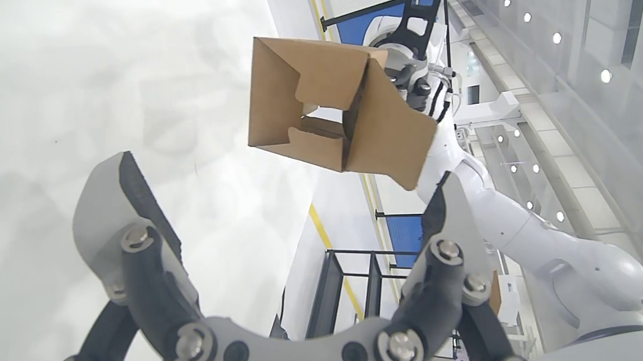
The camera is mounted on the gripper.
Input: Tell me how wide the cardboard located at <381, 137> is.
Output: About 8 cm
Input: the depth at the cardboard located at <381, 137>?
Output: About 16 cm
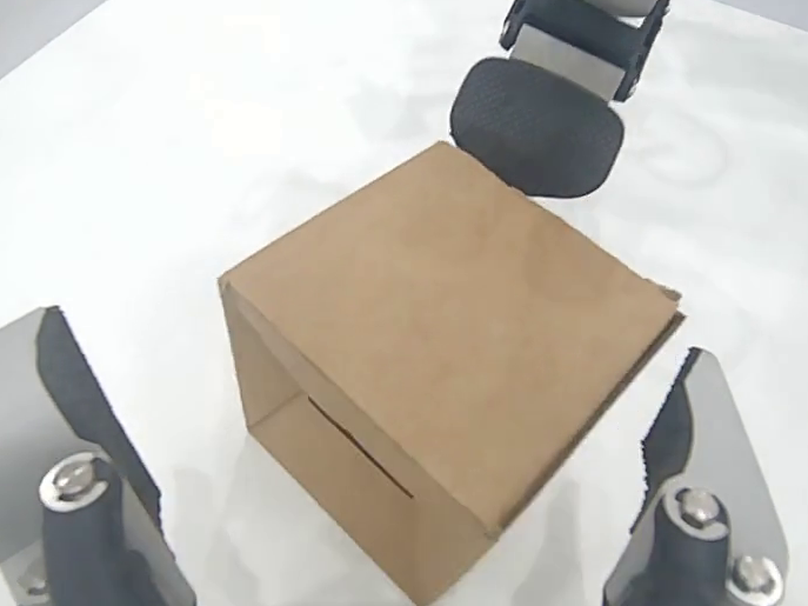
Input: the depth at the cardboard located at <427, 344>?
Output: About 12 cm
